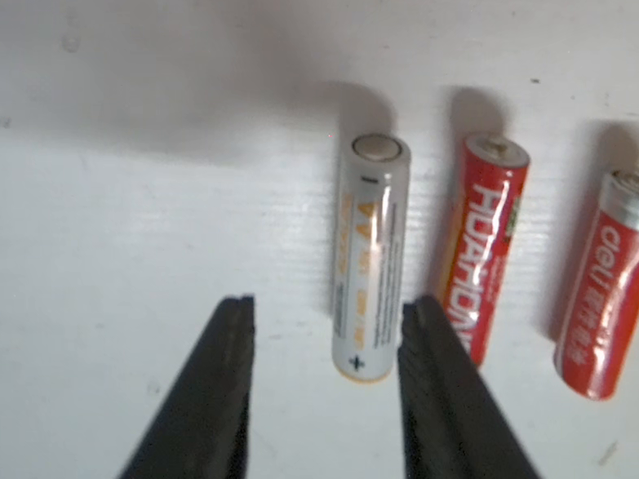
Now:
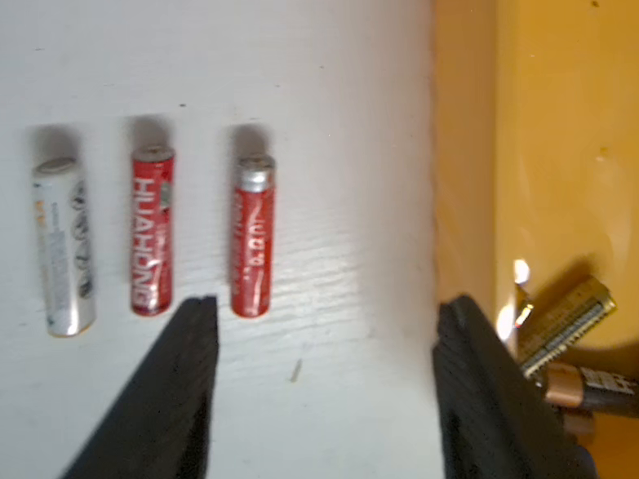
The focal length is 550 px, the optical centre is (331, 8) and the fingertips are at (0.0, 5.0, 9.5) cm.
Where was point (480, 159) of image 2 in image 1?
out of view
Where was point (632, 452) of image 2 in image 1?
out of view
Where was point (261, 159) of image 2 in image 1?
out of view
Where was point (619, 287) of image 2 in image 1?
out of view
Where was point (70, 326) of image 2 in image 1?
[376, 369]
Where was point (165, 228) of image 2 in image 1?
[500, 259]
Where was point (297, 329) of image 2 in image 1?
[626, 406]
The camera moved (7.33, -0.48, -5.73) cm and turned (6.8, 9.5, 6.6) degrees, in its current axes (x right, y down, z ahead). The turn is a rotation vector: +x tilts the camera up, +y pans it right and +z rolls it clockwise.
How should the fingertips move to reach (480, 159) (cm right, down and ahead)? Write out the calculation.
Match in image 1: out of view, so can't triangulate
Estimated depth ≈ 14.4 cm
Right of the camera ≈ 3.9 cm
Down from the camera ≈ 3.7 cm
From the fingertips = (right, down, depth) - fingertips = (3.9, 3.7, 14.4) - (0.0, 5.0, 9.5) = (3.9, -1.3, 4.9) cm
Would the fingertips close on that exact spot? no
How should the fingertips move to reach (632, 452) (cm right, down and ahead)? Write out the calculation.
Match in image 1: out of view, so can't triangulate
Estimated depth ≈ 21.5 cm
Right of the camera ≈ 11.8 cm
Down from the camera ≈ 16.3 cm
From the fingertips = (right, down, depth) - fingertips = (11.8, 16.3, 21.5) - (0.0, 5.0, 9.5) = (11.8, 11.3, 12.0) cm
Would the fingertips close on that exact spot? no
